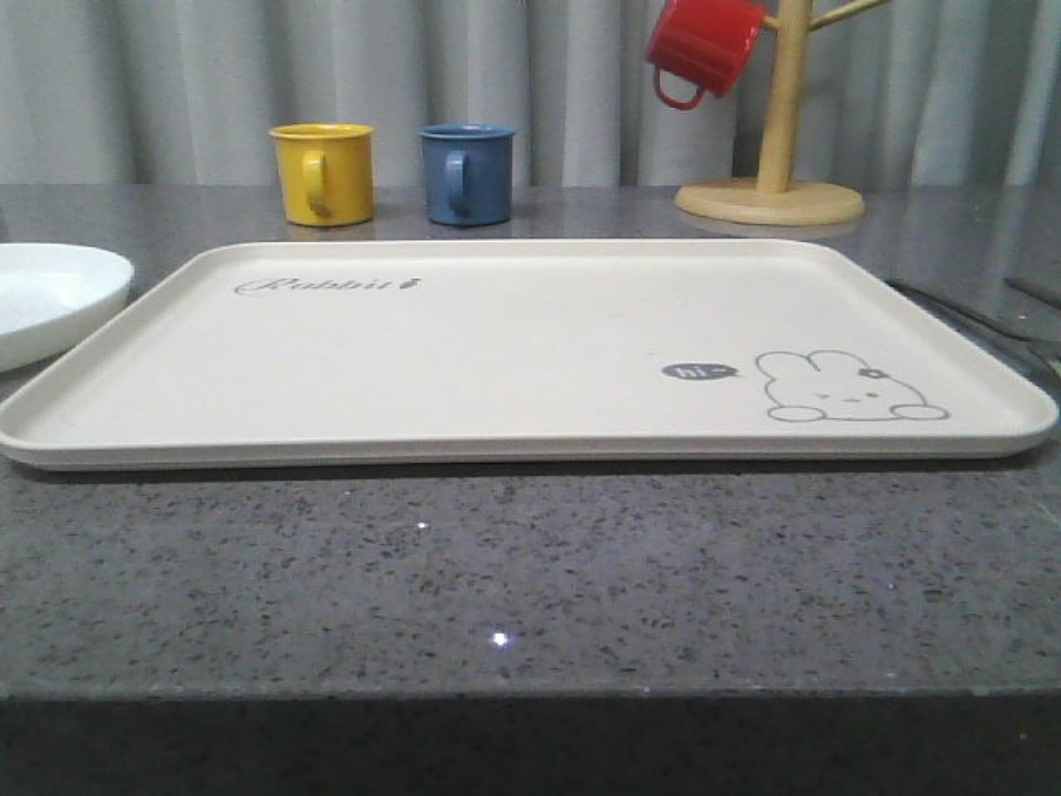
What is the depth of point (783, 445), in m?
0.270
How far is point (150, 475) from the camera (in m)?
0.271
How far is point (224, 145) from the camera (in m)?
0.761
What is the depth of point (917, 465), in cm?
27.8
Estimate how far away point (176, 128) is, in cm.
82.0
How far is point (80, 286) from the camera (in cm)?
46.6
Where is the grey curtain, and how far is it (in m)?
(95, 93), 0.749 m
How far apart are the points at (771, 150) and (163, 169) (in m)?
0.599
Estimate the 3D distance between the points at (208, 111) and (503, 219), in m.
0.326
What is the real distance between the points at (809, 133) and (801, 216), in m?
0.186
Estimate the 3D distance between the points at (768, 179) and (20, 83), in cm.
66.7
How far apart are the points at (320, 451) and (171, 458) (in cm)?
4.9
